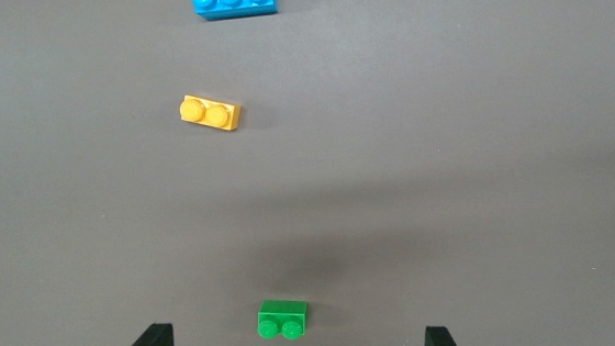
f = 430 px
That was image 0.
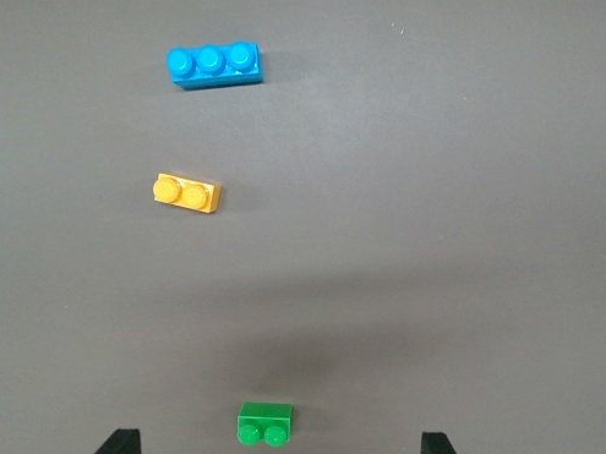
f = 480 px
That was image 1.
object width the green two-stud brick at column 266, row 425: 64 millimetres
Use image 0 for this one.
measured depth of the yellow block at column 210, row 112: 512 millimetres
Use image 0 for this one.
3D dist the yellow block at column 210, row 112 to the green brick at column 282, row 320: 285 millimetres
